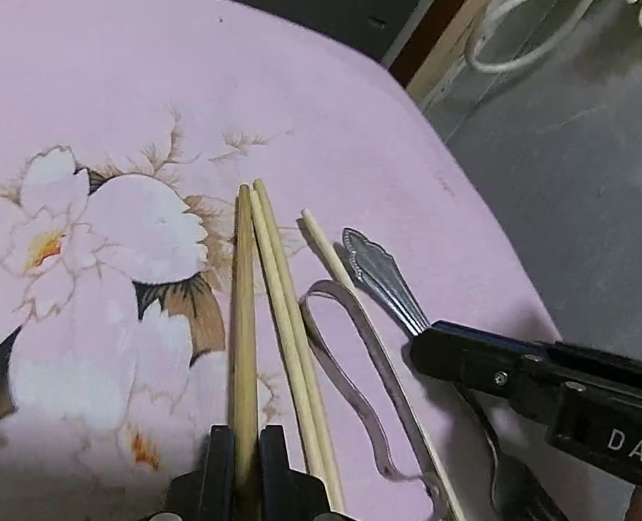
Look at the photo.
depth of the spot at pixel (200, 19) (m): 0.277
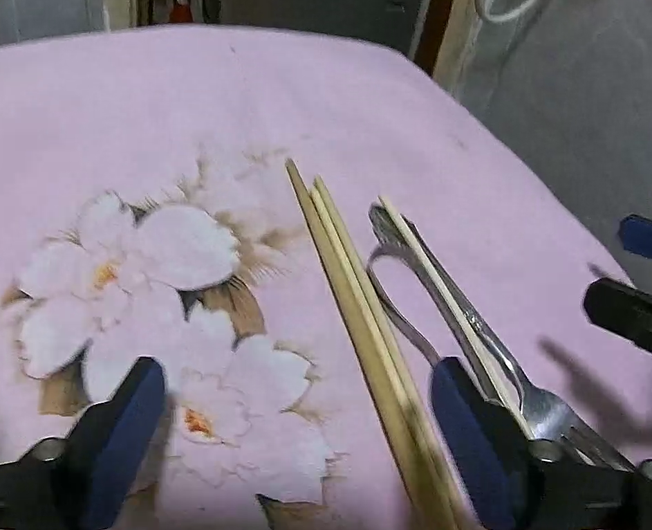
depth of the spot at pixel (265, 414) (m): 0.138
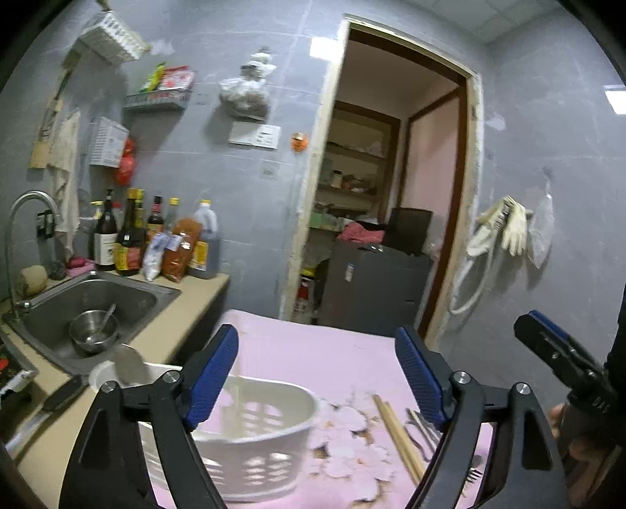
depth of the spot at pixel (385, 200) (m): 2.032
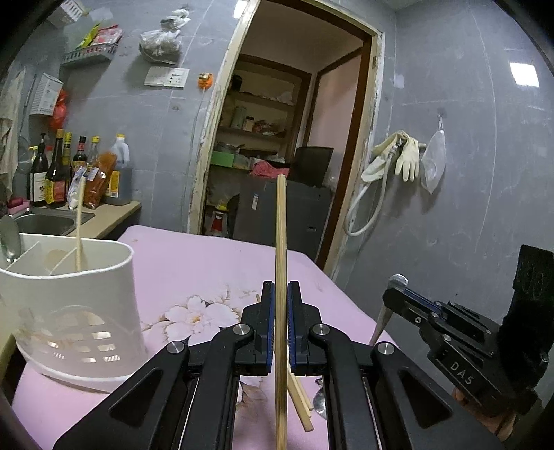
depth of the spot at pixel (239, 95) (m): 1.746
